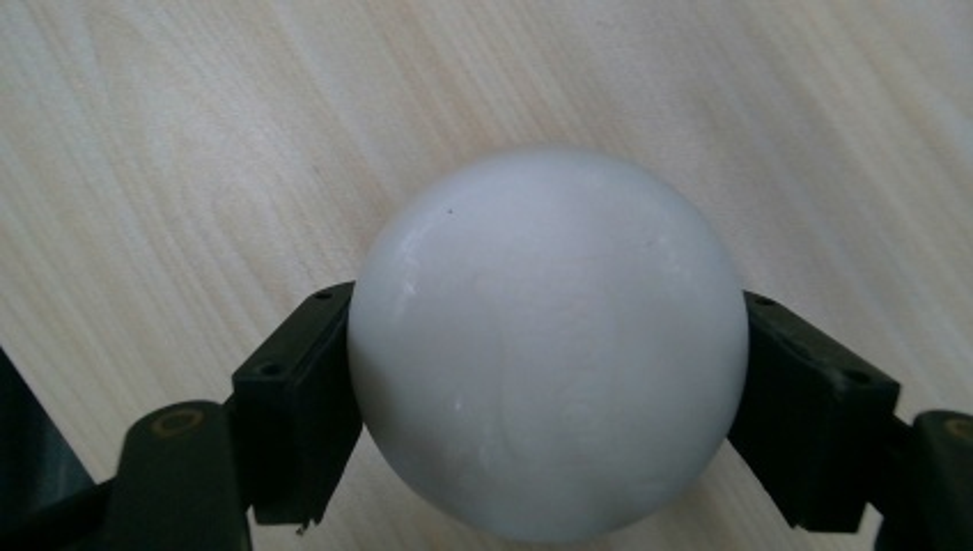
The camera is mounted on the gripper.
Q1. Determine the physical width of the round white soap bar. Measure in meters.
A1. 0.062 metres, roughly.

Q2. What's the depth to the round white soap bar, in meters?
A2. 0.070 metres, roughly.

